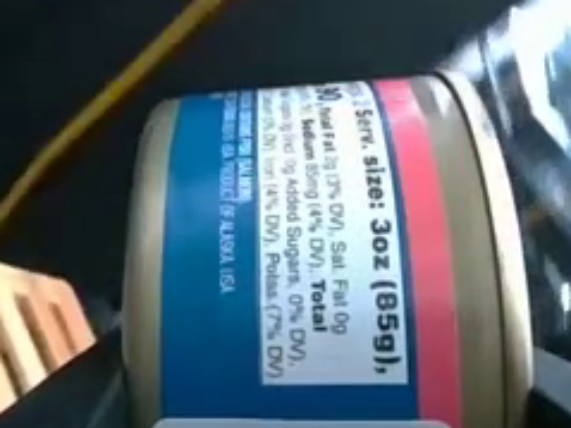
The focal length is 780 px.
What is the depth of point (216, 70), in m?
1.854
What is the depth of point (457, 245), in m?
0.087
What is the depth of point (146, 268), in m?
0.090
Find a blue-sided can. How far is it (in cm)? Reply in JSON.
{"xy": [328, 347], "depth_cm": 8.5}
